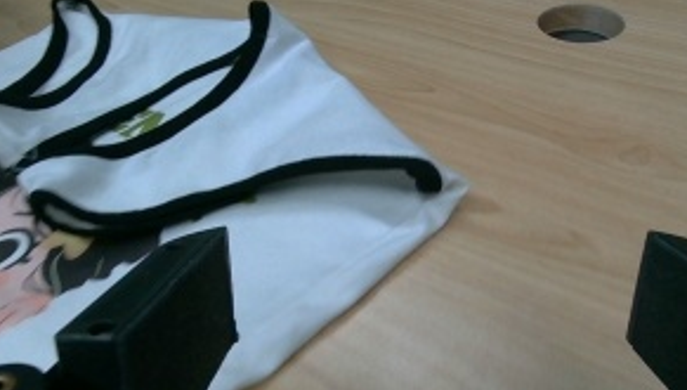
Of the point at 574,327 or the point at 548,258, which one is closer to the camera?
the point at 574,327

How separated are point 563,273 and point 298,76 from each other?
0.531 feet

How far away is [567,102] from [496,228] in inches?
3.64

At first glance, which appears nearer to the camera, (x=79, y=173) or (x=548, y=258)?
(x=548, y=258)

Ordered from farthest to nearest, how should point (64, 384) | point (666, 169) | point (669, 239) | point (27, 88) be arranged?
1. point (27, 88)
2. point (666, 169)
3. point (669, 239)
4. point (64, 384)

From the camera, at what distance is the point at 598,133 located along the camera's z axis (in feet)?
0.75

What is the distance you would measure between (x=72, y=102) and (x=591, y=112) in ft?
0.92

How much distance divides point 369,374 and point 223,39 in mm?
237

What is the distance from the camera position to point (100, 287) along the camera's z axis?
0.20 metres

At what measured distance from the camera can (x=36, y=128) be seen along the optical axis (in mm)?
263

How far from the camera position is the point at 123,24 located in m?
0.36

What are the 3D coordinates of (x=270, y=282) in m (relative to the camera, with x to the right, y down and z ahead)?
(-0.027, 0.033, 0.191)

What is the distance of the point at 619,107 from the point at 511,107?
51 millimetres

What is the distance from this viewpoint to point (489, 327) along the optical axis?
166 millimetres

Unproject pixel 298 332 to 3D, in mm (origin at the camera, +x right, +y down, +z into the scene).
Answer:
(-15, 46, 172)

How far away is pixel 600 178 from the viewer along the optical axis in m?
0.21

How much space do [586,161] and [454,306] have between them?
9.5 centimetres

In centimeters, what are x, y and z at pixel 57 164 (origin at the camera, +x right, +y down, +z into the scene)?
(-12.1, -1.3, 22.9)

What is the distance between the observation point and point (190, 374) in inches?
3.25

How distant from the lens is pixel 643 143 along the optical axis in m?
0.22

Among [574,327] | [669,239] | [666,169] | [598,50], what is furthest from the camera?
[598,50]

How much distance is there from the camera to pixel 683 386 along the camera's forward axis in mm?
81

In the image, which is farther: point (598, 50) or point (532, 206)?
point (598, 50)
